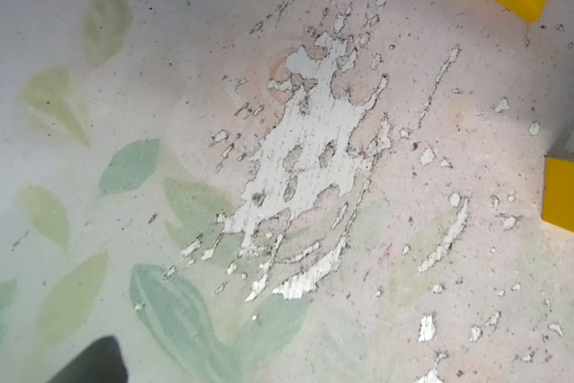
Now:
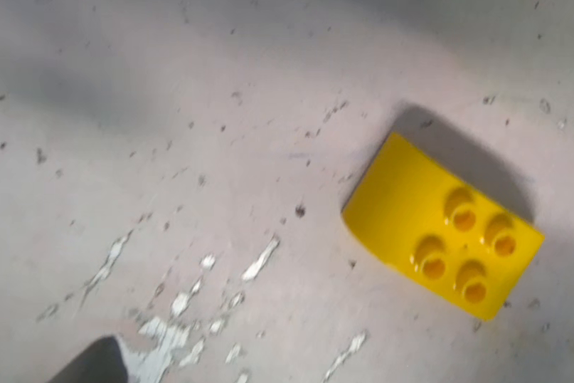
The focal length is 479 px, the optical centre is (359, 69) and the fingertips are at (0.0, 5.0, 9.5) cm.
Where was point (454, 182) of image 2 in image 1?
out of view
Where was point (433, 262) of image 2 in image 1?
out of view
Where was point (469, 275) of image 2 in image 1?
out of view
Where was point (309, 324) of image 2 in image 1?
[421, 40]
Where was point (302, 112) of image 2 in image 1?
out of view
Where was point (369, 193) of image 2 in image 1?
out of view
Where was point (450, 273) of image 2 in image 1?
out of view
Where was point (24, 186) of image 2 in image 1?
out of view
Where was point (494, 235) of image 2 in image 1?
out of view
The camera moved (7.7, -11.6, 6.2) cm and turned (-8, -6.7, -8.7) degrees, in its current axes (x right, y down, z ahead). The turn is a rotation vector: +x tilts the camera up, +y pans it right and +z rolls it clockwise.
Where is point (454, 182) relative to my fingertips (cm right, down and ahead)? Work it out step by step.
In image 1: out of view, so can't triangulate
Depth by eye ≈ 14.0 cm
Right of the camera ≈ 2.8 cm
Down from the camera ≈ 3.1 cm
Offset = (right, down, depth) − fingertips = (2.8, 3.1, 14.0) − (0.0, 5.0, 9.5) = (2.8, -1.9, 4.5) cm
Would closing now pinch that exact spot? no
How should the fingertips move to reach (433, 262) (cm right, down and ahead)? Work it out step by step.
In image 1: out of view, so can't triangulate
Depth by eye ≈ 14.2 cm
Right of the camera ≈ 2.2 cm
Down from the camera ≈ 5.3 cm
Offset = (right, down, depth) − fingertips = (2.2, 5.3, 14.2) − (0.0, 5.0, 9.5) = (2.2, 0.3, 4.7) cm
Would closing now pinch that exact spot? no
